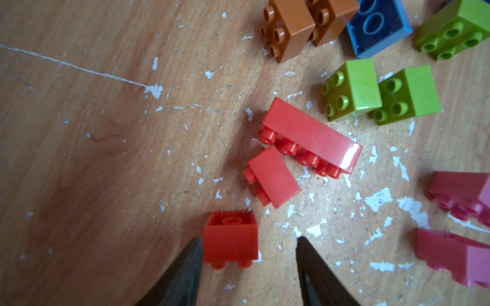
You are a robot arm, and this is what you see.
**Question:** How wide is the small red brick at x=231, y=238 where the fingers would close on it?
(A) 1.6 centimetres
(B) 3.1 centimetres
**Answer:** (B)

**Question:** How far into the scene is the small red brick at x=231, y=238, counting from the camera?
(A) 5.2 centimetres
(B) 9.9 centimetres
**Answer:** (B)

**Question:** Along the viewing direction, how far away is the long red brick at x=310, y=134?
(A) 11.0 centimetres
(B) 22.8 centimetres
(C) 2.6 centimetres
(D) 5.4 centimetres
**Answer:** (A)

